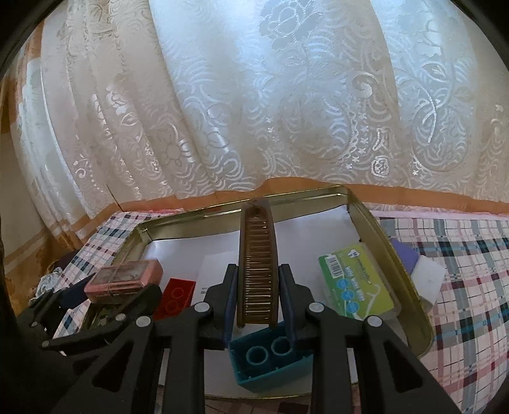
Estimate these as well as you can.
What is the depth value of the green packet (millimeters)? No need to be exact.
135
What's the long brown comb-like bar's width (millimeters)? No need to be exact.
24
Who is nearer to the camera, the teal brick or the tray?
teal brick
